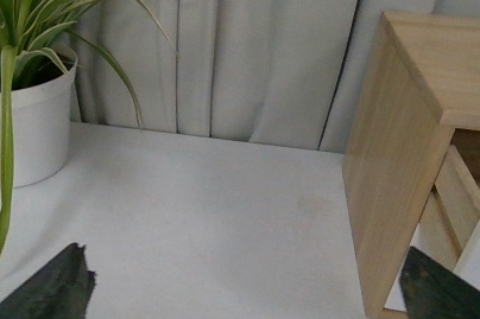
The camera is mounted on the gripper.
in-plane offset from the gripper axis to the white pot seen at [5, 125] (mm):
175 to the left; 102 down
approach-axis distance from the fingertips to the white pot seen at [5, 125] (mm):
305
